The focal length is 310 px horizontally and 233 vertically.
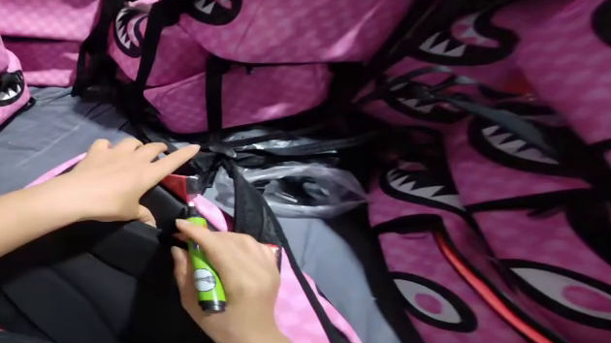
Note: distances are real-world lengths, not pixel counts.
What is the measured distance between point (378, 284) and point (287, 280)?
31.9cm

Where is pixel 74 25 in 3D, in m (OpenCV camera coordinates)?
(-0.403, -0.431, 0.559)

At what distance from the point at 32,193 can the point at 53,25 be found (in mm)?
633

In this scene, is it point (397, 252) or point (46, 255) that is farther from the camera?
point (397, 252)

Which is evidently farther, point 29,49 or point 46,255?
point 29,49

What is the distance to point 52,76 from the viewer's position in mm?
631

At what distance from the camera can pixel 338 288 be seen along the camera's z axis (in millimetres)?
592

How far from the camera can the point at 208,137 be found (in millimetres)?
680

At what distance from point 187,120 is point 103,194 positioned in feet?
1.597

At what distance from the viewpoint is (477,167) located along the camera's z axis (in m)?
0.652

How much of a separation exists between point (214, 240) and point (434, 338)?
440 mm

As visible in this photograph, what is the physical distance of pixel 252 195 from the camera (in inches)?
13.84

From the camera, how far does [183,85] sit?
1.994ft

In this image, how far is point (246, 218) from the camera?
335mm

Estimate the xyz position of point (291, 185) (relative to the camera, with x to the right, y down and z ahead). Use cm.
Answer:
(-1.2, 3.6, 75.2)

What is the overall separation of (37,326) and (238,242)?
273 millimetres

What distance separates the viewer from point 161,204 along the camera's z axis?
0.305m

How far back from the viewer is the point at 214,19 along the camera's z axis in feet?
1.704

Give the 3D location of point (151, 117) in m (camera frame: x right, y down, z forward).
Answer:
(-0.281, -0.174, 0.688)

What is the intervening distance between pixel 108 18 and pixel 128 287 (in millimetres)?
678
